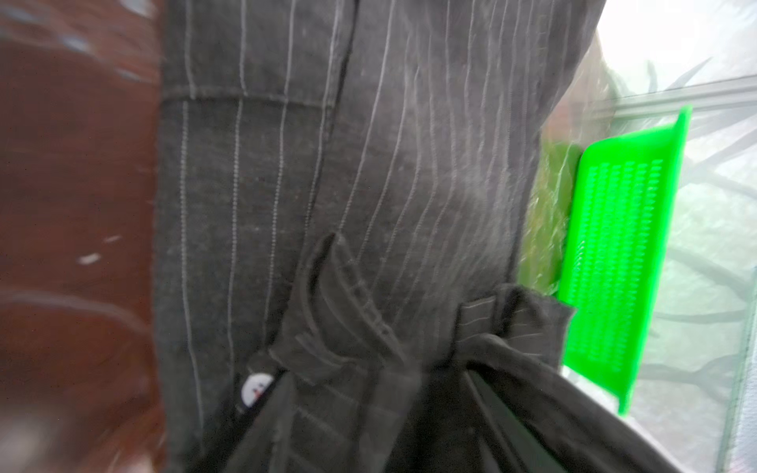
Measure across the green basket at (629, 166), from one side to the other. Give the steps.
Actual size: about 30.4 cm
Edges: (590, 379), (636, 132)
Size in the image = sqrt((636 - 590)^2 + (379 - 132)^2) = 251 px
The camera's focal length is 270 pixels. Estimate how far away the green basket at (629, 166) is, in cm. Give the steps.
Distance = focal length * actual size / size in the image = 270 * 30.4 / 251 = 32.7 cm
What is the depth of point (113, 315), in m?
0.071
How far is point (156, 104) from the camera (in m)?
0.071
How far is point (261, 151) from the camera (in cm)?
7.9
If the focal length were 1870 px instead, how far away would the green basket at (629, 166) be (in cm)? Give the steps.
Distance = focal length * actual size / size in the image = 1870 * 30.4 / 251 = 226.5 cm
